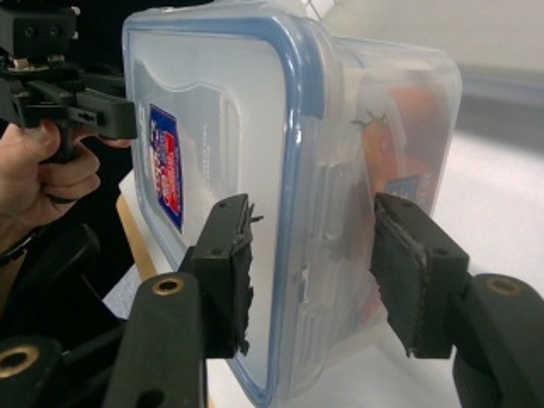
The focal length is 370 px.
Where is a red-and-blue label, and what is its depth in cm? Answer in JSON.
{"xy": [164, 124], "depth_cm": 21.1}
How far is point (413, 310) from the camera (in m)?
0.076
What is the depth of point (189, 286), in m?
0.070
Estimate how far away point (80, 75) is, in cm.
27.0
